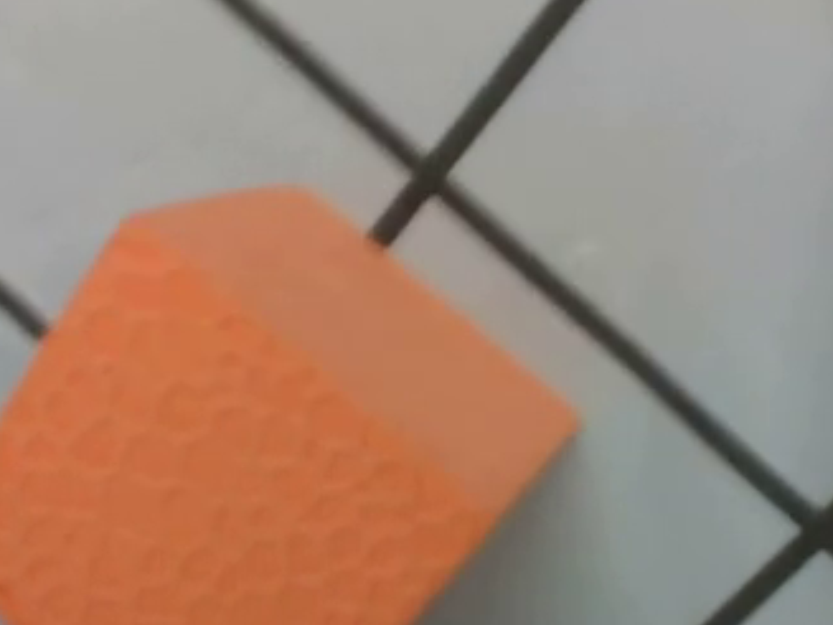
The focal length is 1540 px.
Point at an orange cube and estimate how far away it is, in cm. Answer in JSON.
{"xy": [245, 524], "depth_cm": 12.4}
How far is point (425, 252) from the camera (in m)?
0.150
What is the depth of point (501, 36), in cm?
14.2
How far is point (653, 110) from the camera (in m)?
0.140
